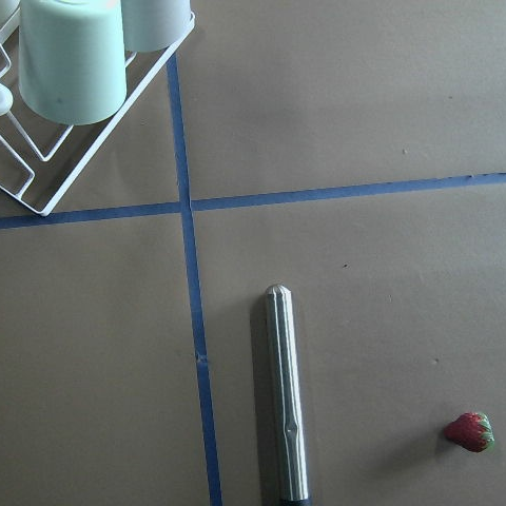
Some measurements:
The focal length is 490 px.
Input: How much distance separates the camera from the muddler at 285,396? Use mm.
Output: 404 mm
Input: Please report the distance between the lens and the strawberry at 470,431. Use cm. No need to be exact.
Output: 40 cm
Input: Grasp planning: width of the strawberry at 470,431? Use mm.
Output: 32 mm
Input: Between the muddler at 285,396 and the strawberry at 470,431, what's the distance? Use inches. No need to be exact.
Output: 6 in
